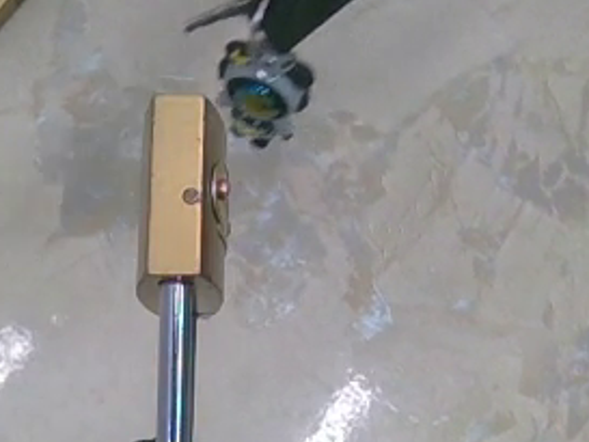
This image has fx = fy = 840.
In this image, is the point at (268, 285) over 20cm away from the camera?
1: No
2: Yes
2
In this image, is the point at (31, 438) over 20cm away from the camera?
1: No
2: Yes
2
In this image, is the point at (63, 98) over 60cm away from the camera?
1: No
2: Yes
1
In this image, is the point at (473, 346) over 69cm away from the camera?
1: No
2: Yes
1
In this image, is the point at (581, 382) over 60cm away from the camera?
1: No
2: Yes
1
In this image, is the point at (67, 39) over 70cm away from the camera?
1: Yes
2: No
2
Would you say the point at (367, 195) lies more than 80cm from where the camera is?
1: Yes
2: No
2
